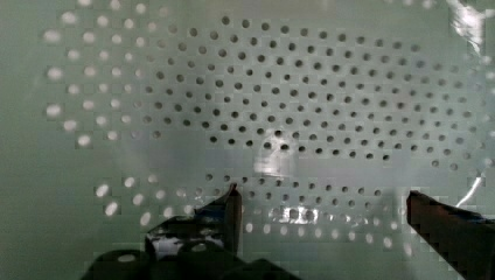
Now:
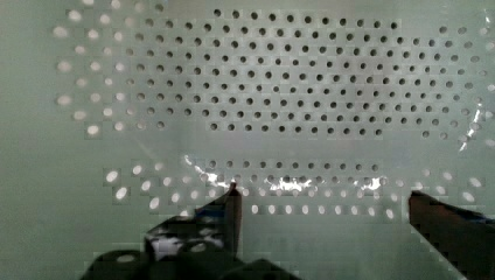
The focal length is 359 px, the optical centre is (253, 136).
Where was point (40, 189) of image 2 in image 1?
out of view
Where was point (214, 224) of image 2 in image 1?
on the gripper
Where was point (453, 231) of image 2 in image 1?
on the gripper
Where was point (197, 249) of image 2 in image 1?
on the gripper
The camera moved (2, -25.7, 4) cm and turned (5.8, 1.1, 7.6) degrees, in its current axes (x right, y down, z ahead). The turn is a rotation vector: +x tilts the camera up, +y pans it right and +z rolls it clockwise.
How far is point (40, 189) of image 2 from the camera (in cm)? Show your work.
In image 1: out of view, so can't triangulate
Estimated depth ≈ 18.3 cm
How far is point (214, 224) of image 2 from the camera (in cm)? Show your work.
In image 1: it moves with the camera, so can't triangulate
Estimated depth ≈ 12.1 cm
